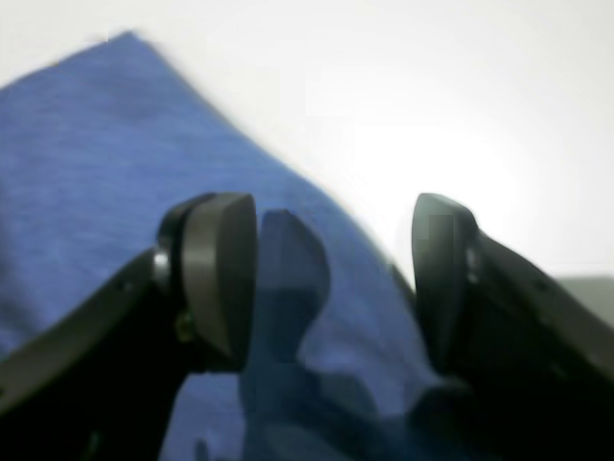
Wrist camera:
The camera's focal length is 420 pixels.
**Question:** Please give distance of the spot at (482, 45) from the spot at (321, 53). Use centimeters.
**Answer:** 4.6 cm

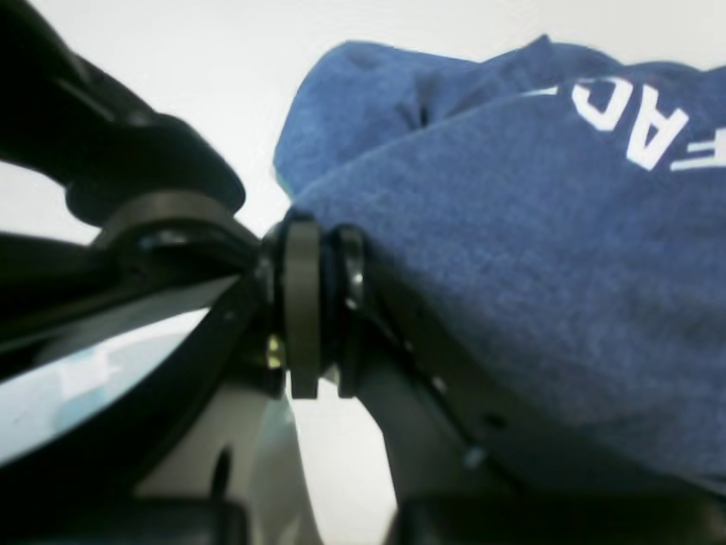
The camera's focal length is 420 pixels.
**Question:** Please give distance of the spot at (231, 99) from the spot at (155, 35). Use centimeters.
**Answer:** 5.4 cm

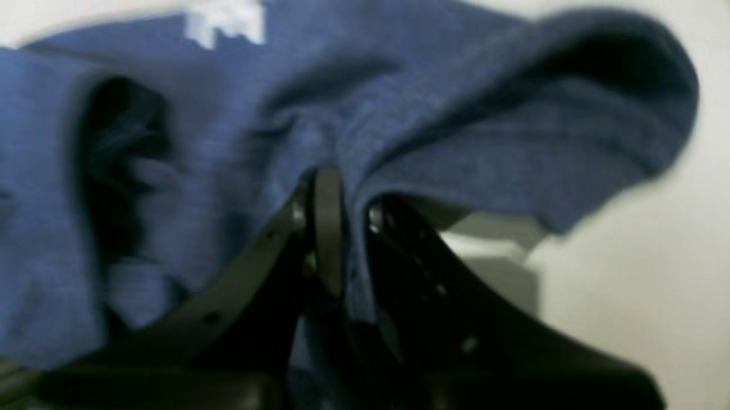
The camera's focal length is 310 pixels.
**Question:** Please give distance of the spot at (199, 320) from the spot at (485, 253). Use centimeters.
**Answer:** 11.5 cm

